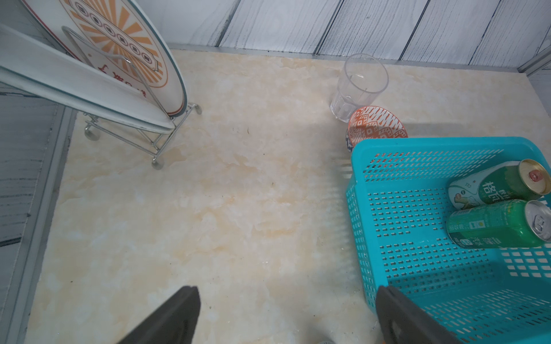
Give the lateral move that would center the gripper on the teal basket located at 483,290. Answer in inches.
right: 13.6
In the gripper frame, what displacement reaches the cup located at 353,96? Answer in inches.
right: 5.0; up: 2.3; forward: 11.8
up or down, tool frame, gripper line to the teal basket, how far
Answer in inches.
down: 8.6
